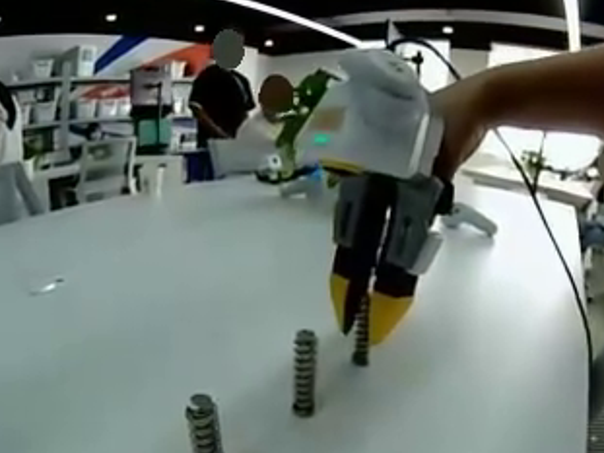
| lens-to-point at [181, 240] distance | 0.686 m |
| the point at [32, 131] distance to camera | 4.243 m |
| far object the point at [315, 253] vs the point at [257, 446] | The point at [315, 253] |
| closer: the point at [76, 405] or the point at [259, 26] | The point at [76, 405] |
